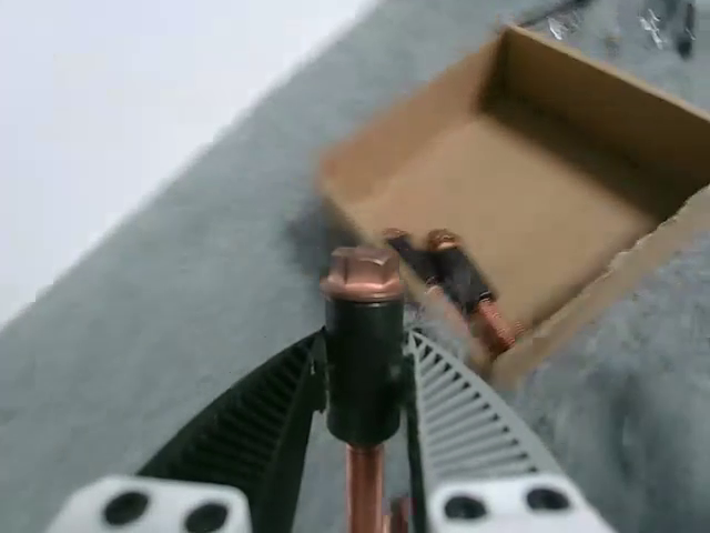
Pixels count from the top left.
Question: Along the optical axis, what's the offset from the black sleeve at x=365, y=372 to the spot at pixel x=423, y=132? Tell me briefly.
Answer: The spot at pixel x=423, y=132 is 192 mm farther back.

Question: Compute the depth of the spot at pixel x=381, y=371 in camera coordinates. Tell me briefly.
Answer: I'd estimate 125 mm.

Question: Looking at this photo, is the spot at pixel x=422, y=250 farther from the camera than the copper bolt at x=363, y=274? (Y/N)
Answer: Y

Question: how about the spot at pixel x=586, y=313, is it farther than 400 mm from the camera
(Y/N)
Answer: N

